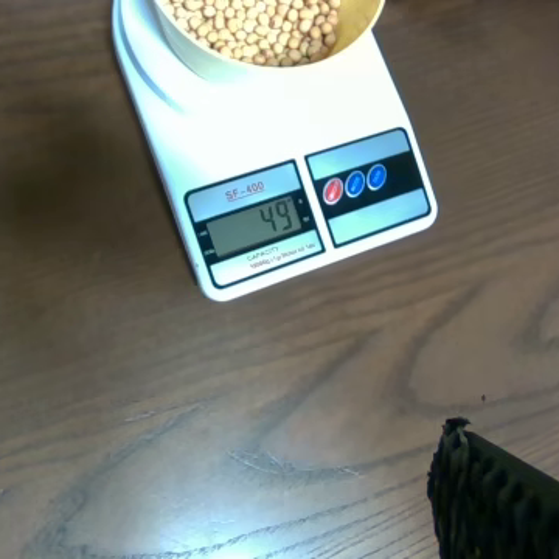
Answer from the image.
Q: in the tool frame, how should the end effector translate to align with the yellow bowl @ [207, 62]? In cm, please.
Just 0.3 centimeters left and 6.0 centimeters up.
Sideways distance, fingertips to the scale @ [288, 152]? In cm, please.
It's 4.2 centimeters right.
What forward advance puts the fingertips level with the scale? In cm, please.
It's 21.5 centimeters.
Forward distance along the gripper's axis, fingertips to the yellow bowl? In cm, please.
It's 18.3 centimeters.
